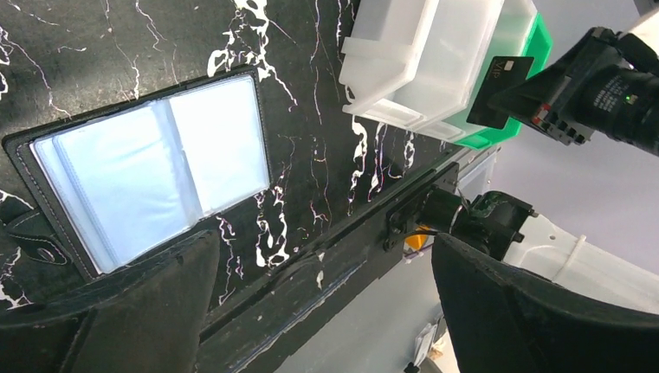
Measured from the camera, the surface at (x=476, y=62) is 37.5 centimetres away.
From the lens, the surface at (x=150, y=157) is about 23.8 centimetres away.
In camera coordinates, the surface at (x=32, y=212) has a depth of 20.6 centimetres.
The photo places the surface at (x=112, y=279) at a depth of 9.2 centimetres.
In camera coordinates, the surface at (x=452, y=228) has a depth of 52.6 centimetres.
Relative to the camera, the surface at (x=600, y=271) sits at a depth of 43.0 centimetres.
